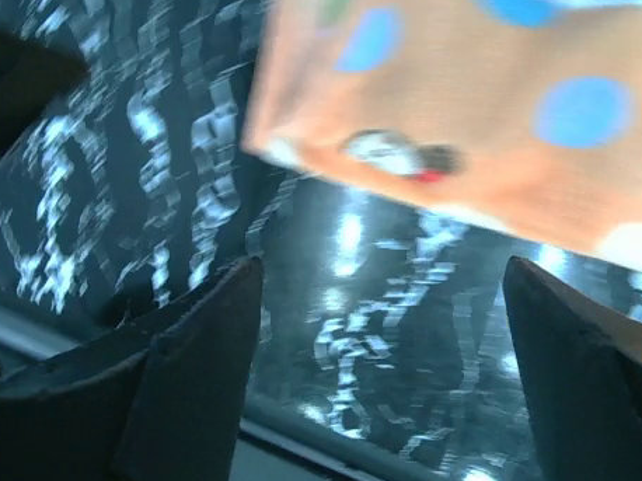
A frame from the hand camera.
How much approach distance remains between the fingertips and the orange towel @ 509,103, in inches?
6 in

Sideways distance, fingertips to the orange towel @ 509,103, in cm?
right: 7 cm

